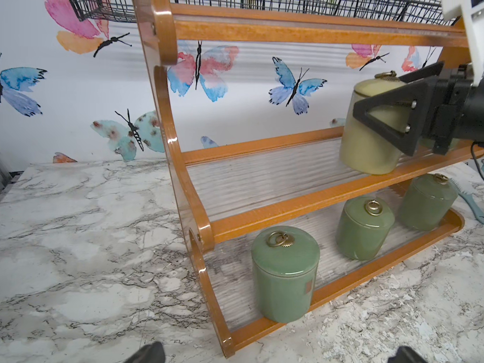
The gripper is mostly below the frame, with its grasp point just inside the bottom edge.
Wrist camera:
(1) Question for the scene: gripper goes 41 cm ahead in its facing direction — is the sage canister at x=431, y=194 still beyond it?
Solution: Nope
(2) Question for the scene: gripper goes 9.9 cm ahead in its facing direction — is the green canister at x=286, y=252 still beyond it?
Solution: Yep
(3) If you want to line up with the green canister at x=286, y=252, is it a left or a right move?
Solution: Right
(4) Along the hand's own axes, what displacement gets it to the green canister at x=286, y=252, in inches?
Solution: Right by 0.5 in, then down by 2.5 in, then forward by 6.2 in
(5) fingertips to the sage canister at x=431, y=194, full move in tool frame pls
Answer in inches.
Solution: Right by 10.2 in, then down by 2.3 in, then forward by 12.1 in
